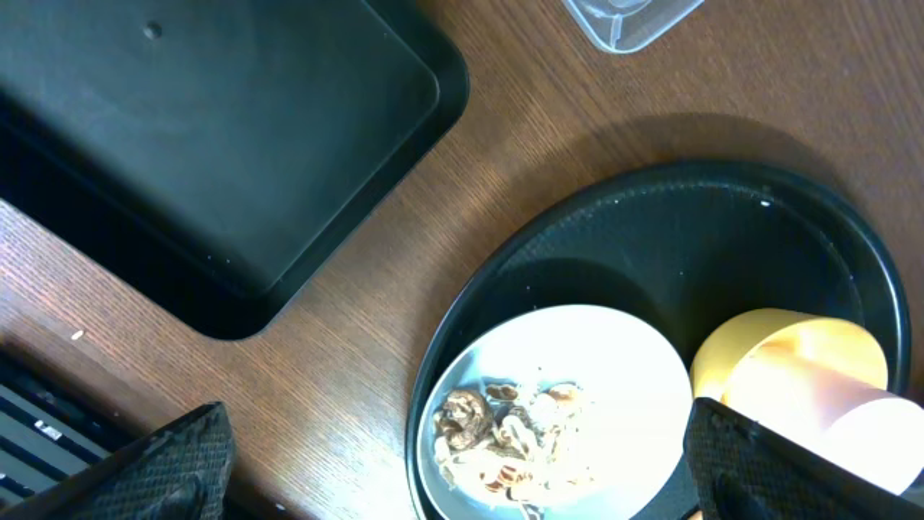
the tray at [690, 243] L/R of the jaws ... Right.
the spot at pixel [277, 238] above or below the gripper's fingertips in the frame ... Above.
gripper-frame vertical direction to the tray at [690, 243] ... Down.
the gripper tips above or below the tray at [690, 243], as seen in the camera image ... Below.
